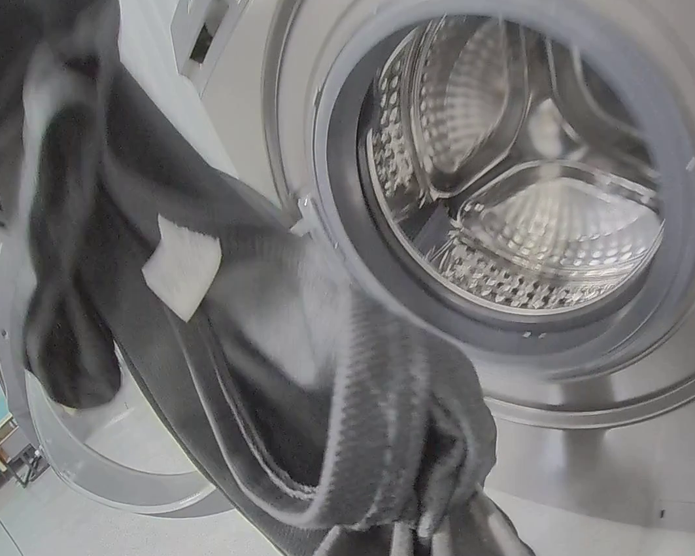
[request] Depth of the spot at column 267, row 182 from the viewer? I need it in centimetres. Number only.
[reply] 40.3
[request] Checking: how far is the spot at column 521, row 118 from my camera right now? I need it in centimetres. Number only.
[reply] 40.6
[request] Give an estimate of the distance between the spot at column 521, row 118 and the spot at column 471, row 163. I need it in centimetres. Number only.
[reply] 12.5
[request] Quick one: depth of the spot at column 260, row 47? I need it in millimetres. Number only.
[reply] 283
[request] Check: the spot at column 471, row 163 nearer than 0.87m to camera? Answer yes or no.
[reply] Yes.
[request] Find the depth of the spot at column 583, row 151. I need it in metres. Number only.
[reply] 0.375
